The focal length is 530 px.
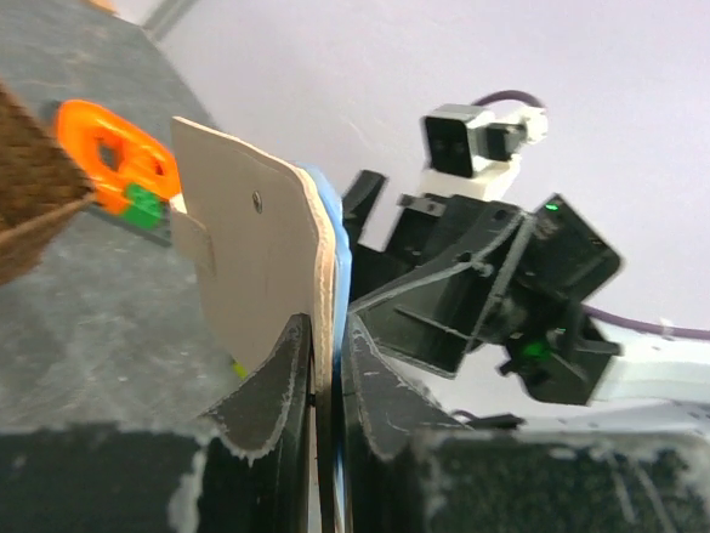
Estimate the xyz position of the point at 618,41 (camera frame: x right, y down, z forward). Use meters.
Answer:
(0.342, -0.293, 0.690)

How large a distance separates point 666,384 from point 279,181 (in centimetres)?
41.0

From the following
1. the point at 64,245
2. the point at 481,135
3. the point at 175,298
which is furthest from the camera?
the point at 175,298

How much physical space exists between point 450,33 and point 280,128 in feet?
0.938

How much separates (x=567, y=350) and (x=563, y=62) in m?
0.484

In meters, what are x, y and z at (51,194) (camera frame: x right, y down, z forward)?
(-0.207, -0.049, 0.347)

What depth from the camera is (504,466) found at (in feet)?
0.107

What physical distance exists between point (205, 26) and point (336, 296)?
84.0cm

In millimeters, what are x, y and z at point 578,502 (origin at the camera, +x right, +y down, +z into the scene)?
(13, 14, 31)

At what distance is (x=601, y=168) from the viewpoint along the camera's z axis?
28.35 inches

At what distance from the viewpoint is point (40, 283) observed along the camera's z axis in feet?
1.169

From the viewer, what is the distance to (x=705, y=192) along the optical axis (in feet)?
2.281

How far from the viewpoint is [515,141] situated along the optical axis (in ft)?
1.088

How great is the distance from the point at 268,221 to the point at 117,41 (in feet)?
2.265

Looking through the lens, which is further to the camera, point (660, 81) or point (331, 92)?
point (331, 92)

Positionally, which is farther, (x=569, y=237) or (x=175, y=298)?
(x=175, y=298)

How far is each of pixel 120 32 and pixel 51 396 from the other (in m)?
0.603

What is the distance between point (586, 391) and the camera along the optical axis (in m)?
0.407

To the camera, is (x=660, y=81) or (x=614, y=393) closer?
(x=614, y=393)

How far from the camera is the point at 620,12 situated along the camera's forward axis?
683 mm

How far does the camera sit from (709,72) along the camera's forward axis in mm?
671

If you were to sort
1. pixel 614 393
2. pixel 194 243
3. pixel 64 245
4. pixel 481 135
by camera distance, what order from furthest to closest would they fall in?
pixel 614 393 > pixel 64 245 > pixel 481 135 > pixel 194 243

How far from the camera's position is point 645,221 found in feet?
2.357
